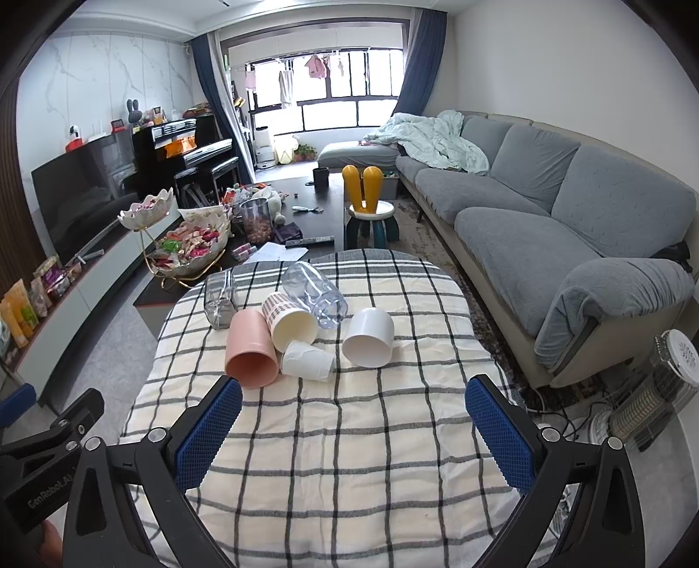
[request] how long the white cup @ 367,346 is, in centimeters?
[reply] It's about 8.3 cm long.
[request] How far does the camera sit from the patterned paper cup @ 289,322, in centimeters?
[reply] Estimated at 36.3 cm.
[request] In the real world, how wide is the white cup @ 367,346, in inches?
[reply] Just about 2.3 in.
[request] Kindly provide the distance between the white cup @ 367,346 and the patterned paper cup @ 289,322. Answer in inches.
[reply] Around 4.4 in, point to point.
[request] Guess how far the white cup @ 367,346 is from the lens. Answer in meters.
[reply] Looks like 0.342 m.
